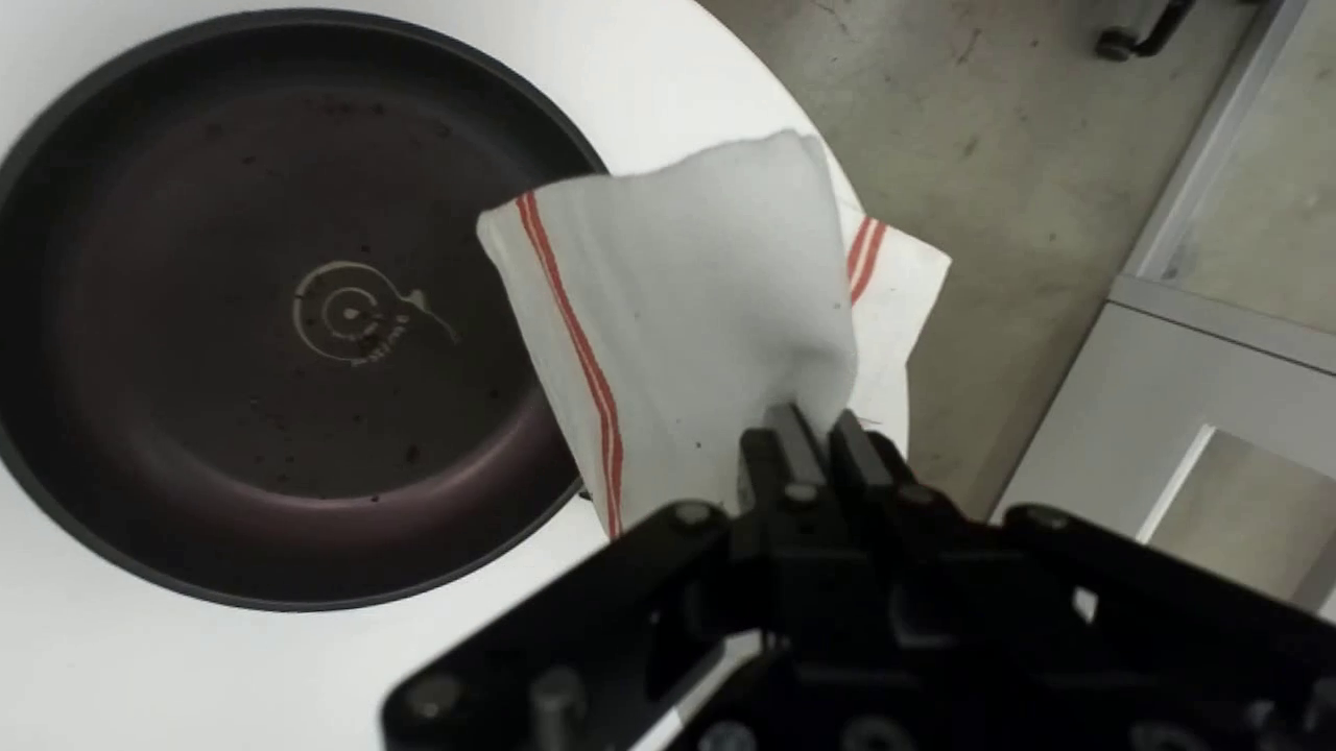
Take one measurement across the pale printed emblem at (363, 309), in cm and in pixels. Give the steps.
Physical span: about 7.0 cm
Opposite edges: (294, 328), (421, 294)
Apparent span = sqrt((421 - 294)^2 + (328 - 294)^2) = 131 px
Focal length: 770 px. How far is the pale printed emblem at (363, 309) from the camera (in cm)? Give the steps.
Depth = focal length * physical span / apparent span = 770 * 7.0 / 131 = 41.1 cm
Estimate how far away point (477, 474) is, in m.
0.48
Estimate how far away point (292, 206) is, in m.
0.40
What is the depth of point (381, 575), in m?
0.45
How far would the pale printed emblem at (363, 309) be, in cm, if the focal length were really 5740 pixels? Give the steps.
Depth = focal length * physical span / apparent span = 5740 * 7.0 / 131 = 306.7 cm
